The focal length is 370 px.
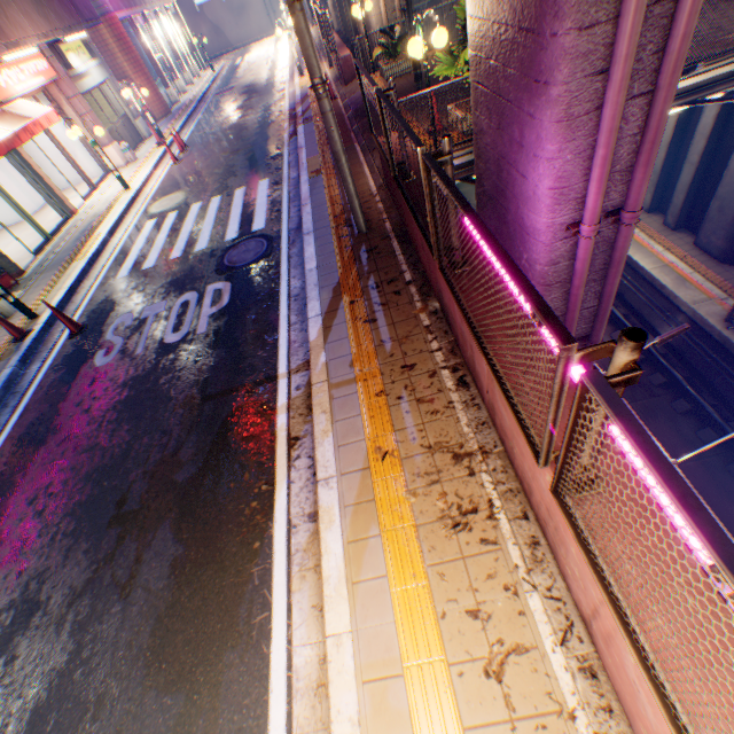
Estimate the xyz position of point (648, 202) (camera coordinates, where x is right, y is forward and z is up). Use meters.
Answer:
(10.75, 14.02, 6.29)

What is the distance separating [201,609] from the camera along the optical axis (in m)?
3.64

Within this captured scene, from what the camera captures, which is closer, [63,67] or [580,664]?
[580,664]

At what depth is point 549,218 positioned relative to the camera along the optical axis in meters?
5.11

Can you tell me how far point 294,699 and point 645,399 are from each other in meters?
12.1

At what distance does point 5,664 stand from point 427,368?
5.50 m

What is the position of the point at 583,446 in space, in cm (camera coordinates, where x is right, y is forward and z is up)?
(98, 167, -36)

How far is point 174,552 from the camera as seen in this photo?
4109mm

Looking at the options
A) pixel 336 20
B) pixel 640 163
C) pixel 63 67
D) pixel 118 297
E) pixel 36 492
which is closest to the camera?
pixel 640 163

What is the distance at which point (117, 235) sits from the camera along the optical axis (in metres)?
11.3

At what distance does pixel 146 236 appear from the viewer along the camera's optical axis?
10641mm

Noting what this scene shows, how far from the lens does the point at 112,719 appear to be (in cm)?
325

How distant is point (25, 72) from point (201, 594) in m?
17.6

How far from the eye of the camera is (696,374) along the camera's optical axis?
1119 centimetres

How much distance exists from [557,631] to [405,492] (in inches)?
60.9

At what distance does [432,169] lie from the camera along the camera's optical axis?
9.45 feet

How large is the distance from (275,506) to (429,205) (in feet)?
11.6

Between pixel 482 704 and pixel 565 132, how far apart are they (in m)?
5.59

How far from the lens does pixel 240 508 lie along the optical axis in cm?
424

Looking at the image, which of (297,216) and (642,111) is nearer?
(642,111)

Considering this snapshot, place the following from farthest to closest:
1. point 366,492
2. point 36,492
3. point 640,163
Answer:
point 36,492, point 640,163, point 366,492

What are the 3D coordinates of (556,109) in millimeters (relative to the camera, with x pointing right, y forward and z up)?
(2154, 4164, 2921)

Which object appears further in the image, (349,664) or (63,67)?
(63,67)
